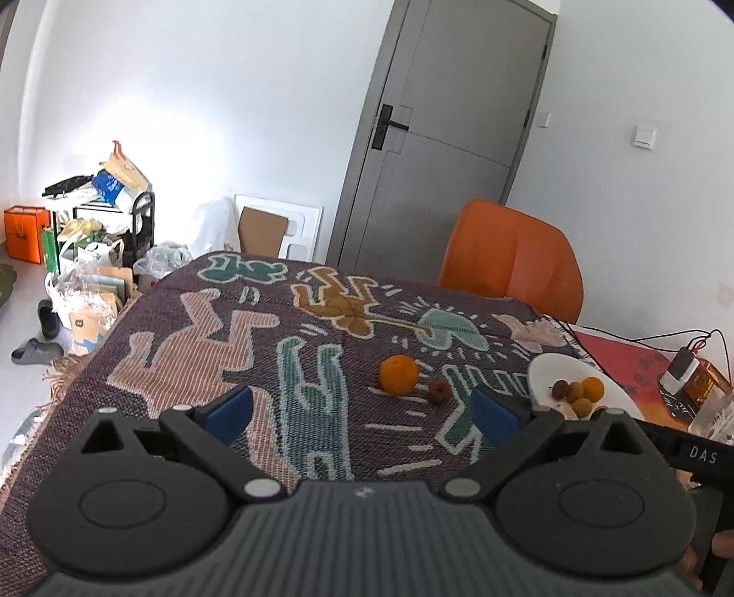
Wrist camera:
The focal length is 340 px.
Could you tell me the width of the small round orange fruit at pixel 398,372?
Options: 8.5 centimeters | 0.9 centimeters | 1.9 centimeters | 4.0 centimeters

4.0 centimeters

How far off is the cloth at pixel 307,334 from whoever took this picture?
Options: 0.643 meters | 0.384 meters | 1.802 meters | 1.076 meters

0.384 meters

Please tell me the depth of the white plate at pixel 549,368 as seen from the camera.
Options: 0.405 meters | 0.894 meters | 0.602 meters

0.405 meters

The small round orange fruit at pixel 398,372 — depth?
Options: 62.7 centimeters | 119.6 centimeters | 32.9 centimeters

32.9 centimeters

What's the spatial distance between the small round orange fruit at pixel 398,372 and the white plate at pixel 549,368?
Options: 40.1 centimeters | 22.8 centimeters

22.8 centimeters

